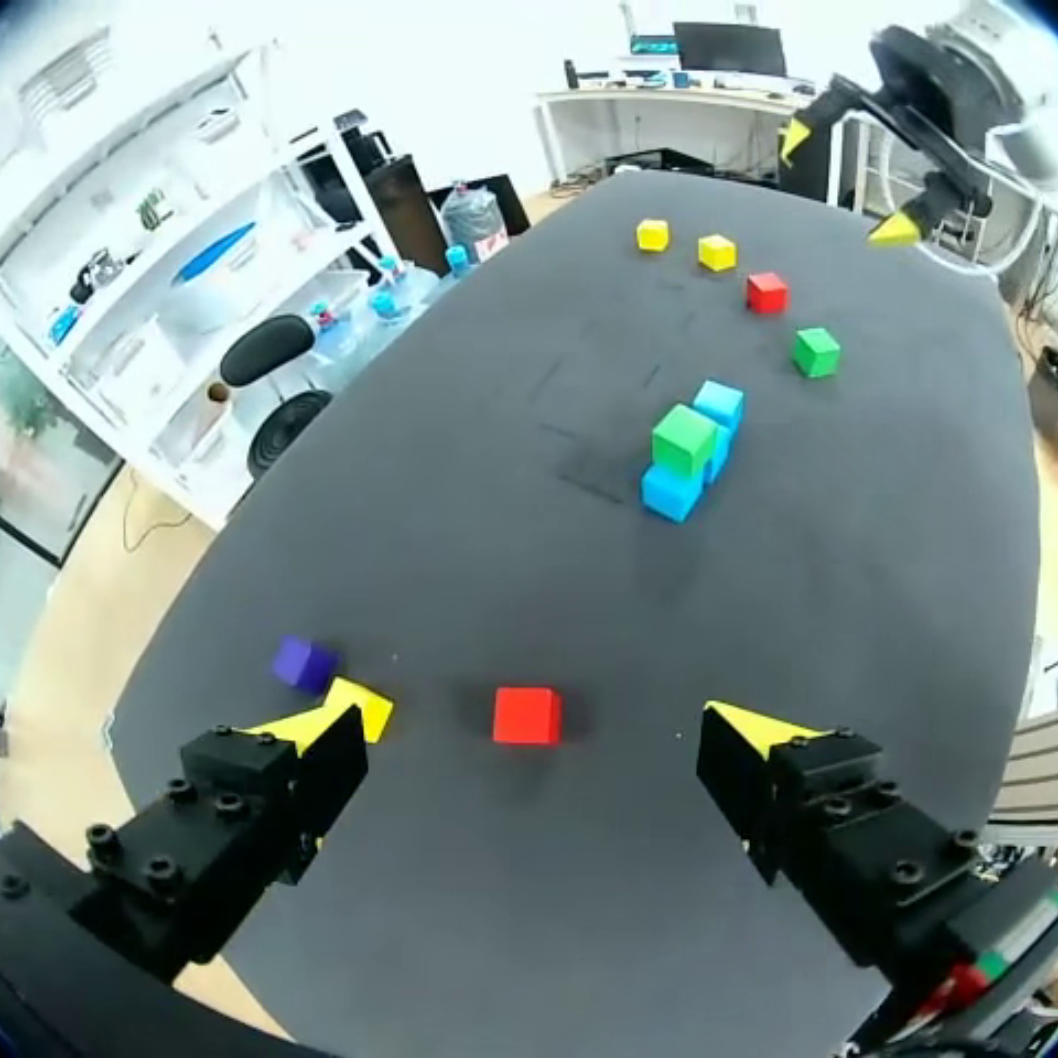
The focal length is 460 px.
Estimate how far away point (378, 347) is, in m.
1.207
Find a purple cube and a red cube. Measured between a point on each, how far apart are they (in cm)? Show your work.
Purple cube: pixel (305, 666), depth ≈ 27.6 cm
Red cube: pixel (525, 710), depth ≈ 23.2 cm
Difference across the image ≈ 14.8 cm
Depth difference = 27.6 - 23.2 = 4.4 cm
Total distance = sqrt(difference across the image^2 + depth difference^2) = sqrt(14.8^2 + 4.4^2) = 15.4 cm
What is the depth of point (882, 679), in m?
0.212
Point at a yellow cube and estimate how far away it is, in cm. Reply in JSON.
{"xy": [717, 252], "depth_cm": 40.6}
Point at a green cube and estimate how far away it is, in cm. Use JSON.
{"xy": [682, 439], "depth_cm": 25.6}
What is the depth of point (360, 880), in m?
0.225
